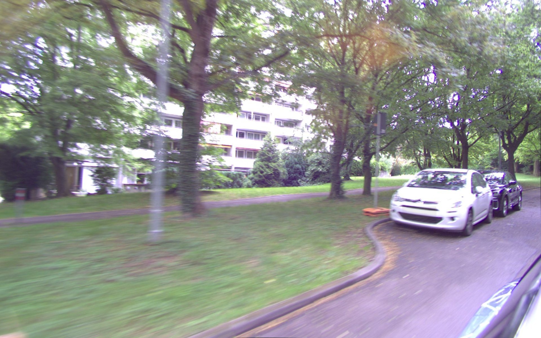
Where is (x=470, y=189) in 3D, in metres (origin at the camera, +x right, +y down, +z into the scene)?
(4.76, 0.53, 6.54)

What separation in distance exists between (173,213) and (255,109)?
32.2m

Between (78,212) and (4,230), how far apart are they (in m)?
3.54

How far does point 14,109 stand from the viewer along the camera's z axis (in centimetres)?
1863

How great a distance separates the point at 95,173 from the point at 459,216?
22.0 m

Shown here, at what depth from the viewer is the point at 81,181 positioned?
2746 centimetres

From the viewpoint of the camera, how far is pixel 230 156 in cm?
3612

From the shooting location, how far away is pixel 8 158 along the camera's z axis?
17921 mm

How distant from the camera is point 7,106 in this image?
16.5 metres

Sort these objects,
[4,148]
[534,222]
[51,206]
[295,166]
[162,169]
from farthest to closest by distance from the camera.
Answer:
[295,166], [4,148], [51,206], [534,222], [162,169]

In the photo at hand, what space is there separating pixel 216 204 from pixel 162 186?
284 inches

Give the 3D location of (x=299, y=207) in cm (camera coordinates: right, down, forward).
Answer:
(114, 141, 982)

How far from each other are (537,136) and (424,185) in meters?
36.9

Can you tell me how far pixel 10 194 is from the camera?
1834 cm

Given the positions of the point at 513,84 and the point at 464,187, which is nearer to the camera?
the point at 464,187

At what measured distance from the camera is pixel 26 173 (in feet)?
61.3

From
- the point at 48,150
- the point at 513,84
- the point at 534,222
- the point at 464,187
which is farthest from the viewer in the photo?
the point at 513,84

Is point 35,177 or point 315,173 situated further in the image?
point 315,173

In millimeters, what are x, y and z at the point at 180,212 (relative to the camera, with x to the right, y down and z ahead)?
(-2367, 1236, 7665)

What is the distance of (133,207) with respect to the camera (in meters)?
11.4

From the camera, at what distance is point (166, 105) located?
524 cm

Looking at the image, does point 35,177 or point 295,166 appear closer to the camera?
point 35,177

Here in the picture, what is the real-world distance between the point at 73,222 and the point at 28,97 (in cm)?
1273
